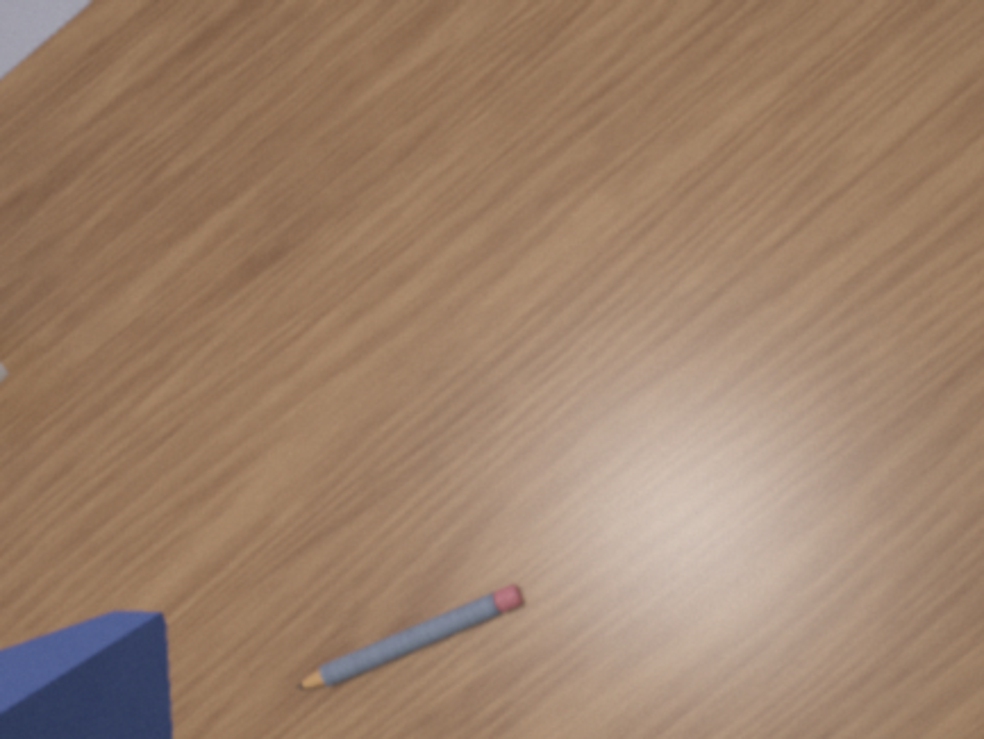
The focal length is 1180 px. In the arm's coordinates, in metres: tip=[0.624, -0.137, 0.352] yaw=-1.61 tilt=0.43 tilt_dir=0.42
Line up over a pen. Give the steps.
Pen: at (414, 637)
Where the gripper would land: (775, 663)
Offset right in the image: about -0.122 m
Offset up in the image: about 0.006 m
Image right, in the arm's axes = (cos(yaw), sin(yaw)) = (cos(-1.61), sin(-1.61)) = (-0.039, -0.999)
Image up, in the arm's axes = (-sin(yaw), cos(yaw)) = (0.999, -0.039)
Move = offset right * image right + offset up * image up = -0.122 * (-0.039, -0.999) + 0.006 * (0.999, -0.039) = (0.011, 0.122) m
Goal = tip + move = (0.624, -0.137) + (0.011, 0.122) = (0.635, -0.015) m
Length of the move = sqrt(0.011^2 + 0.122^2) = 0.122 m
Lined up before moving (within 0.02 m)? 0.122 >= 0.02, so no
